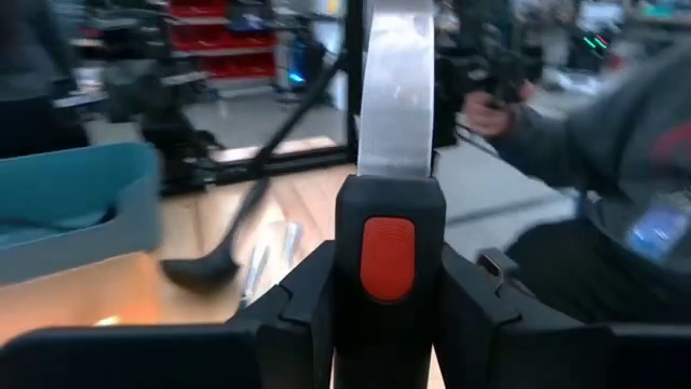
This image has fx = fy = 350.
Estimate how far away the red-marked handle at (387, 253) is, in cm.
8.1
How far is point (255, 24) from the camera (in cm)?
343.9
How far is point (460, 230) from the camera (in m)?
2.097
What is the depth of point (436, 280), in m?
0.084
